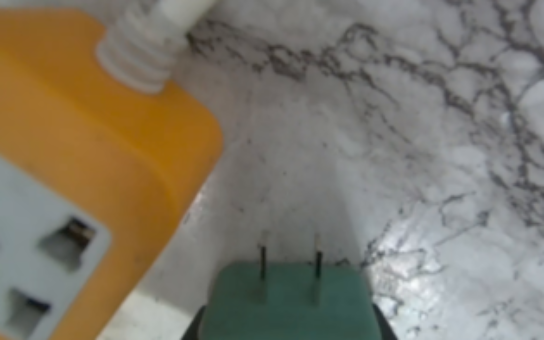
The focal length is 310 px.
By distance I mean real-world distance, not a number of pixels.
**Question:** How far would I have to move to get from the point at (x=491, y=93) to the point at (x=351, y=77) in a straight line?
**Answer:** 3.2 cm

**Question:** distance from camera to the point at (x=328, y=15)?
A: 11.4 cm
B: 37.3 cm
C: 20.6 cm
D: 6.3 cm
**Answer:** D

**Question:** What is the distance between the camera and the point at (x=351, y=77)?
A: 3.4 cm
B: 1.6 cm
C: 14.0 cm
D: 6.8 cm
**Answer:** D

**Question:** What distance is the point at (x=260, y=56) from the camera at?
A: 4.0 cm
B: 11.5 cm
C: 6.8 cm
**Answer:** C

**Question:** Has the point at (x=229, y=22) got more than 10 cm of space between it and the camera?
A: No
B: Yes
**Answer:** A

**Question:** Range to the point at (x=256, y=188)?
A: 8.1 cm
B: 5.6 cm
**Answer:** A

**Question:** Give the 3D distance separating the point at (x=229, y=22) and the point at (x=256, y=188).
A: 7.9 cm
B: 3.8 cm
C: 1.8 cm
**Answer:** B

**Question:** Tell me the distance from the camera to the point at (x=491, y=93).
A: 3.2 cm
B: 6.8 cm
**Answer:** B

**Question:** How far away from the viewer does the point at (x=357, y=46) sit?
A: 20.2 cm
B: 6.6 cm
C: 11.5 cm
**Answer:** B

